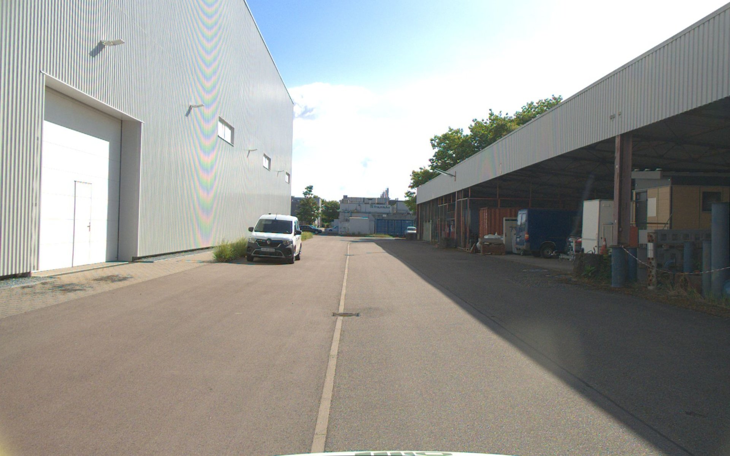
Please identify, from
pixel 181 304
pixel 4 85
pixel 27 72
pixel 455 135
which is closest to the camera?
pixel 181 304

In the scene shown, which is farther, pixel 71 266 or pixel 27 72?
pixel 71 266

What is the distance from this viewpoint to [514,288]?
590 inches

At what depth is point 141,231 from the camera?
801 inches

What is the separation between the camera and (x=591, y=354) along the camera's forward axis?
7343mm

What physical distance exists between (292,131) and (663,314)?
6108 centimetres

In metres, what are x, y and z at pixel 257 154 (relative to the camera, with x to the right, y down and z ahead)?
(-8.20, -4.83, 44.18)

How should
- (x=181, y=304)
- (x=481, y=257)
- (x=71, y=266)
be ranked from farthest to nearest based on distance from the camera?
(x=481, y=257) → (x=71, y=266) → (x=181, y=304)

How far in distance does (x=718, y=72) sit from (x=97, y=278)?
14.3 meters

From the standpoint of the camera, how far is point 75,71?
50.1 ft

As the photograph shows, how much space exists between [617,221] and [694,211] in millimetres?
2947

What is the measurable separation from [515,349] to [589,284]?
8890 millimetres

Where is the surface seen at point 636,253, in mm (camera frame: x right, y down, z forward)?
(7162, 743, 16547)

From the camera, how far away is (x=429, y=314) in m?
11.0

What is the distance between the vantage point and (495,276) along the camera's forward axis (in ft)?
61.1

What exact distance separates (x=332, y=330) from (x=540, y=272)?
1247cm

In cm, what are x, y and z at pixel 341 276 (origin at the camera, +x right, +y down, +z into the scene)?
(-93, 156, 1936)

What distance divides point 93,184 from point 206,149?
36.5 feet

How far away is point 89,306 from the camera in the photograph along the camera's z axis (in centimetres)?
1034

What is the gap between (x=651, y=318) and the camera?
33.6ft

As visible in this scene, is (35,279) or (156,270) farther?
(156,270)

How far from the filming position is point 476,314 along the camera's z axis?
1070 centimetres

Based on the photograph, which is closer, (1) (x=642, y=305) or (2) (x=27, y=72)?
(1) (x=642, y=305)
